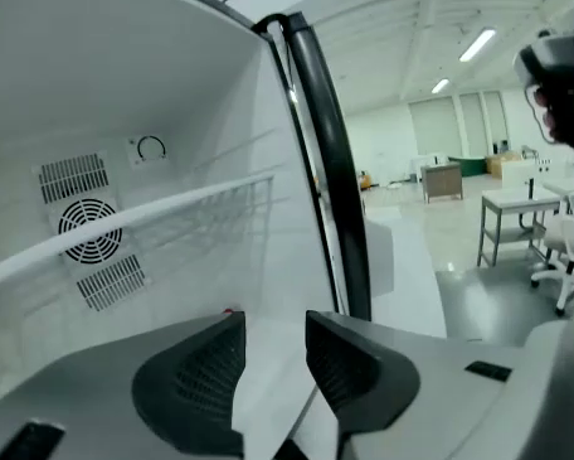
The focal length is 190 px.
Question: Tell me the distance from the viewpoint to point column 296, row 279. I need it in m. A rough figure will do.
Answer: That's 0.28 m.

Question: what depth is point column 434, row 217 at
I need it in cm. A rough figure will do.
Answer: Estimated at 263 cm.

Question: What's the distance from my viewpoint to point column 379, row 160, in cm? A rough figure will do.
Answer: 503 cm from the camera.

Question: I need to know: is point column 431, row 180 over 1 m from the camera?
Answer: Yes.

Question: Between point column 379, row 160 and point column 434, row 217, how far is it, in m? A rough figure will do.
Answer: I'd say 3.02 m.

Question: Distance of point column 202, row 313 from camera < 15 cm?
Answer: No.

